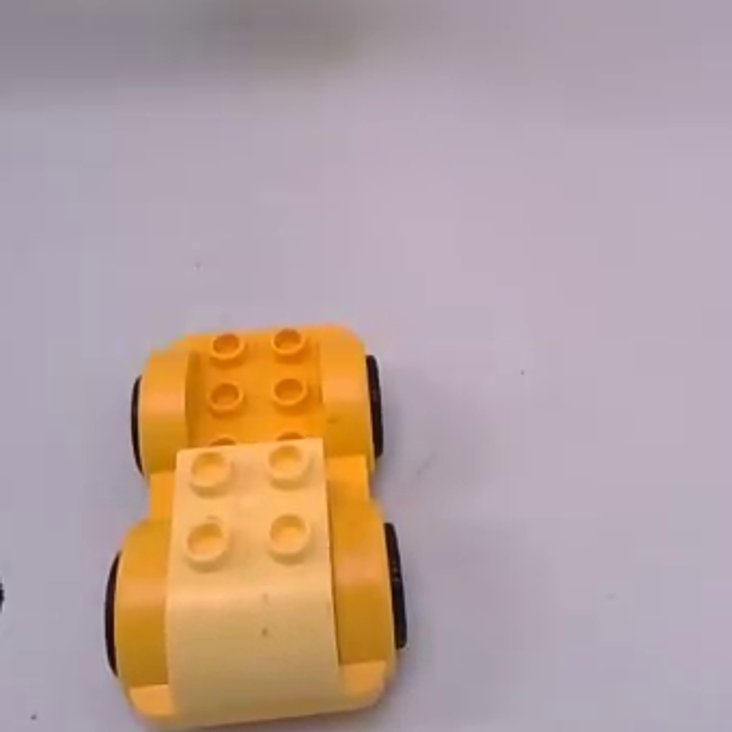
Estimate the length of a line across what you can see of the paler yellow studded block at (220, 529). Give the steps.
True span: about 5.4 cm
Edge pixels: (125, 538), (382, 514)
Apparent span = sqrt((382 - 125)^2 + (538 - 514)^2) = 258 px
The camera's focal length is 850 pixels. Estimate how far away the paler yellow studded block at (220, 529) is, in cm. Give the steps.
Distance from the camera = focal length * true span / apparent span = 850 * 5.4 / 258 = 17.8 cm
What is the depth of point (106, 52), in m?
0.365
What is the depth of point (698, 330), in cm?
25.7
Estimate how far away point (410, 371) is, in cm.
24.6
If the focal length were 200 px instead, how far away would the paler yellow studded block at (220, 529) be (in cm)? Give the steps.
Distance from the camera = focal length * true span / apparent span = 200 * 5.4 / 258 = 4.2 cm
